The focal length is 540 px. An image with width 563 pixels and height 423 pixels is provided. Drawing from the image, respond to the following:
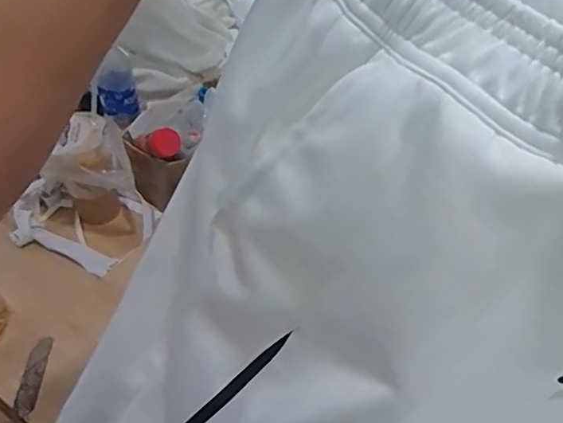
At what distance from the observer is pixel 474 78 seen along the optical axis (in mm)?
214

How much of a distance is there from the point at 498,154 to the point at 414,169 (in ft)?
0.104

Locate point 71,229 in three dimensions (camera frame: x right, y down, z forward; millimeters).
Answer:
(-321, 29, 813)

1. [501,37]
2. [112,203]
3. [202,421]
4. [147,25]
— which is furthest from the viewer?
[147,25]

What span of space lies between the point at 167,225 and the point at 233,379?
10.8 centimetres

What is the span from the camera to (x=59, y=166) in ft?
2.370

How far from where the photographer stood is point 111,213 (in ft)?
2.763

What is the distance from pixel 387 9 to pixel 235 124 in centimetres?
9.2

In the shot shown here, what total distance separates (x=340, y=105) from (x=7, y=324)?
2.089 ft

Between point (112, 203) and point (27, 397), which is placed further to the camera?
point (112, 203)

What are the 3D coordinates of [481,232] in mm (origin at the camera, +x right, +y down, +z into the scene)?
(83, 9, 226)

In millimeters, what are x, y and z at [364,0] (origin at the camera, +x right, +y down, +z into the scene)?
(36, -91, 242)

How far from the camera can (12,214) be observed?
795 millimetres

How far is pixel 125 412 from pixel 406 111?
31.3 cm

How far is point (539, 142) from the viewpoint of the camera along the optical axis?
8.44 inches

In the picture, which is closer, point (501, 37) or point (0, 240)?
point (501, 37)

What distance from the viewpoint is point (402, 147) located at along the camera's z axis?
22.5cm

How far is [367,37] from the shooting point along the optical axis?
0.244 m

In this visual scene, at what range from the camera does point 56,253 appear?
0.788 metres

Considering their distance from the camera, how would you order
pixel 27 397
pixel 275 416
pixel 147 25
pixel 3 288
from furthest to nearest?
1. pixel 147 25
2. pixel 3 288
3. pixel 27 397
4. pixel 275 416

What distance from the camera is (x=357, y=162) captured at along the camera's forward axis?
237 millimetres

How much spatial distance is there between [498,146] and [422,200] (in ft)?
0.114

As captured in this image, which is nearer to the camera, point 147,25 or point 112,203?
point 112,203
